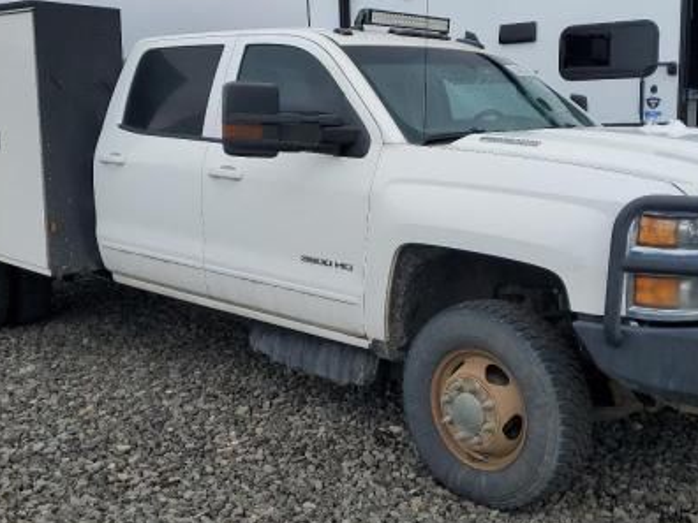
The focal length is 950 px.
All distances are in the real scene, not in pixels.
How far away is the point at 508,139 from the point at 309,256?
103 centimetres

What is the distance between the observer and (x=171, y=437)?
4471mm

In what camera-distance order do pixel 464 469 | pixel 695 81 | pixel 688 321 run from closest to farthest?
pixel 688 321 → pixel 464 469 → pixel 695 81

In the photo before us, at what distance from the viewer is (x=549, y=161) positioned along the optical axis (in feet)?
11.2

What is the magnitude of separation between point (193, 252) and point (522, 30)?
373 centimetres

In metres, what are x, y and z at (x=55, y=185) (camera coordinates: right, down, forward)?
(-1.65, -0.43, 5.46)

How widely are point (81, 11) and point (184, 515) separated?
322cm

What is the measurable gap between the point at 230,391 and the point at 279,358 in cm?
62

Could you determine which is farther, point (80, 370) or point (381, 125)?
point (80, 370)

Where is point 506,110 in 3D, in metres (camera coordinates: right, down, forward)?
(0.75, -0.72, 4.48)

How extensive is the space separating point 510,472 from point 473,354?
0.46 meters

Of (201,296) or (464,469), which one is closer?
(464,469)

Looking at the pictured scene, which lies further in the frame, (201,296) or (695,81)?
(695,81)

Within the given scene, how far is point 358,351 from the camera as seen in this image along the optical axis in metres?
4.23

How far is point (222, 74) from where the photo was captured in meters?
4.79

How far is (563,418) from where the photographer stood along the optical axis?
332 centimetres

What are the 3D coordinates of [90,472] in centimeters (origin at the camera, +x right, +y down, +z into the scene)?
(-108, 89, 410)

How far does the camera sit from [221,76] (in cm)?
480

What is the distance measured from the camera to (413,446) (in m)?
4.23

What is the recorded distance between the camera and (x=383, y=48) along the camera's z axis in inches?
176

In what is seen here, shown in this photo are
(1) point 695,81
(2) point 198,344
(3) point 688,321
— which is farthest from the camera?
(1) point 695,81

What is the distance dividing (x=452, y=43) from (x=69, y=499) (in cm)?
287

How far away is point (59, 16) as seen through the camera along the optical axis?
549cm
